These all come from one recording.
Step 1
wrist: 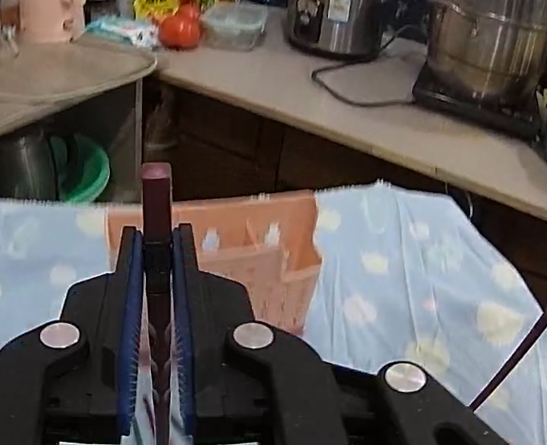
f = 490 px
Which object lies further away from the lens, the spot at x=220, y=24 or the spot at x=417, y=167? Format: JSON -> {"estimate": "spot at x=220, y=24"}
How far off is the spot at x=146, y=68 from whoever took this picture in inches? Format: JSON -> {"estimate_in": 34.4}
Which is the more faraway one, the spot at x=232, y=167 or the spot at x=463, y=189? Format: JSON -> {"estimate": "spot at x=232, y=167"}
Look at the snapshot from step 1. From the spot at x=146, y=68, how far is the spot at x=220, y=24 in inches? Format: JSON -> {"estimate_in": 10.3}
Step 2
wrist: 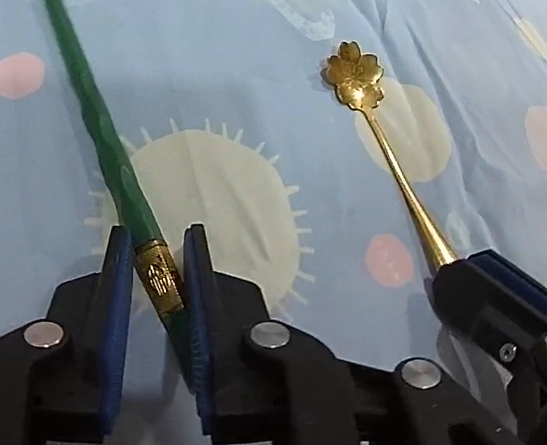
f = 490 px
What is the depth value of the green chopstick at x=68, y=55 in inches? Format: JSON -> {"estimate_in": 5.8}
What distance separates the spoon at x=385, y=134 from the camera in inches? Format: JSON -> {"estimate_in": 7.3}
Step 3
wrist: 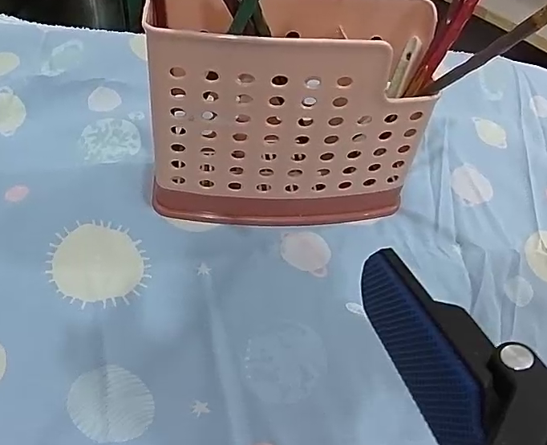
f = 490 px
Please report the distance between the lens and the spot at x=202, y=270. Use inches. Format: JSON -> {"estimate_in": 12.6}
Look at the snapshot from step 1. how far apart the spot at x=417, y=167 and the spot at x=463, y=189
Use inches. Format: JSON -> {"estimate_in": 3.8}
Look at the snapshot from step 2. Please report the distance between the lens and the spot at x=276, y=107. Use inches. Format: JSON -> {"estimate_in": 6.7}
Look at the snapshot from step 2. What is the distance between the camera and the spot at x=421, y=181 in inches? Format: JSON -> {"estimate_in": 7.2}
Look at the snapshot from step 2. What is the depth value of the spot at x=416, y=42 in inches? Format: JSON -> {"estimate_in": 8.6}
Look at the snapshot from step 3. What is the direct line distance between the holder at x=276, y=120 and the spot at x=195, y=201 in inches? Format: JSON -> {"estimate_in": 3.4}
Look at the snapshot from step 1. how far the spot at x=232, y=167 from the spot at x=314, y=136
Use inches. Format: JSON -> {"estimate_in": 10.5}
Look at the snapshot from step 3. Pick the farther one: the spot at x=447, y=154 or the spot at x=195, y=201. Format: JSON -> {"estimate": "spot at x=447, y=154"}
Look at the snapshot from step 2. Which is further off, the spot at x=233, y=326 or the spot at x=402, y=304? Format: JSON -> {"estimate": "spot at x=402, y=304"}
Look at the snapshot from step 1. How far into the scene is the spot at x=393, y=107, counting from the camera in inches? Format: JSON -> {"estimate_in": 37.1}
